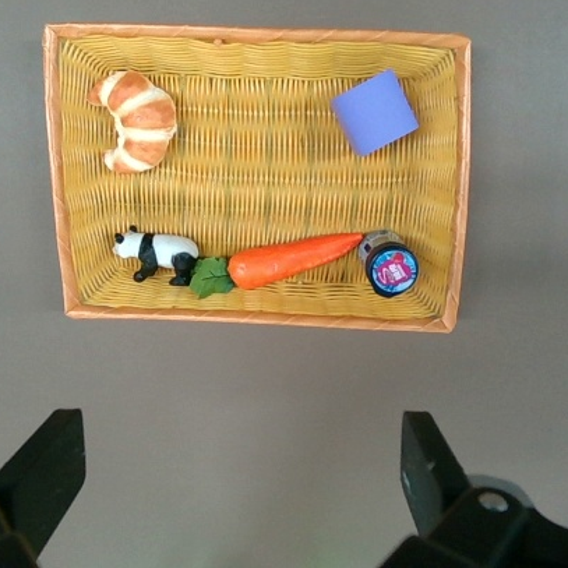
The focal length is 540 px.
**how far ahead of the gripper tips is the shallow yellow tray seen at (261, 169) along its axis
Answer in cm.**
41.8 centimeters or so.

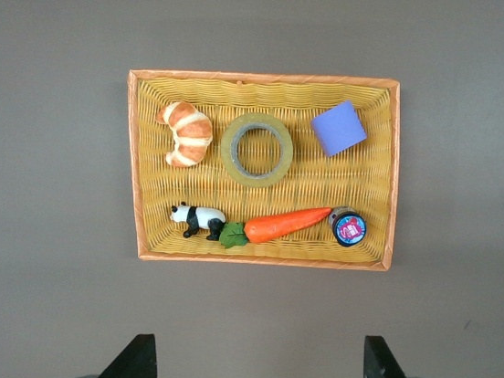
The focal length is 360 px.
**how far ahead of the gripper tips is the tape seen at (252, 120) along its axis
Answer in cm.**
38.7 centimeters or so.

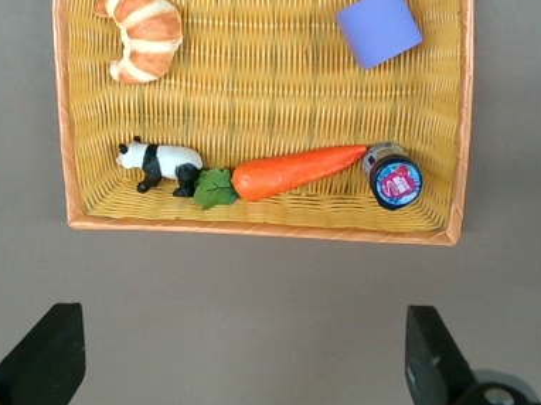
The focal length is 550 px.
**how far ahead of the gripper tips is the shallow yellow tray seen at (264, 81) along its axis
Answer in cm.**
42.8 centimeters or so.

